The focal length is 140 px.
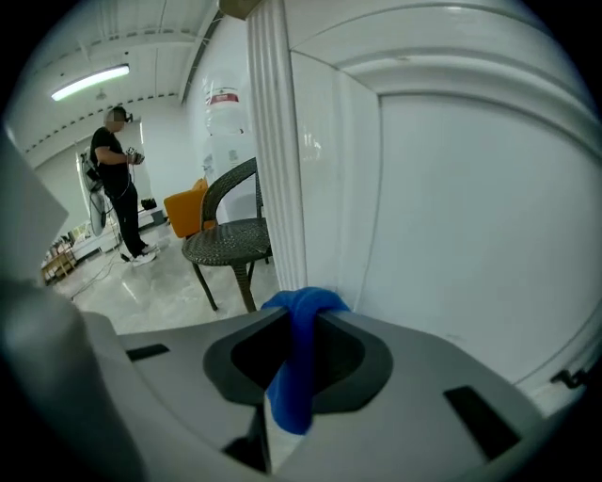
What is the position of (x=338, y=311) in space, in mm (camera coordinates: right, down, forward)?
(27, 55, 98)

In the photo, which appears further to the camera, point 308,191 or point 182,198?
point 182,198

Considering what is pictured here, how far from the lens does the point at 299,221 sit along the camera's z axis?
111 mm

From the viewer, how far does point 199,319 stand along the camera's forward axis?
54.3 centimetres

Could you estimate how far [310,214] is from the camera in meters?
0.100

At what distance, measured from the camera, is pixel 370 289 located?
94mm

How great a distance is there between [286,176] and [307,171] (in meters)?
0.020

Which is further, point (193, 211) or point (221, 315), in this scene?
point (193, 211)

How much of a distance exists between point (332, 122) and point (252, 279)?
0.880 m

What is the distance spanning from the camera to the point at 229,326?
64 mm

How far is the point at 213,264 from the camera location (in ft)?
0.986

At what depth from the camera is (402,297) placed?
0.079m

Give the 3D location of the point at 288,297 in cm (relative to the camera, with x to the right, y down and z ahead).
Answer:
(-1.1, 4.7, 10.5)

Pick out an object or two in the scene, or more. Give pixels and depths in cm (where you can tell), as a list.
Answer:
- person (118, 180)
- fluted white post (277, 152): 9.6 cm
- door panel (470, 217)
- cloth (299, 325): 9.4 cm

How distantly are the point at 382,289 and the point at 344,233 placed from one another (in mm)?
47

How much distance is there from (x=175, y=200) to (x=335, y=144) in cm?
146.1

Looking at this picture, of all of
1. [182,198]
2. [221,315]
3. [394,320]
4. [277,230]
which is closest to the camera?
[394,320]

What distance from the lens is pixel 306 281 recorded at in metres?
0.138
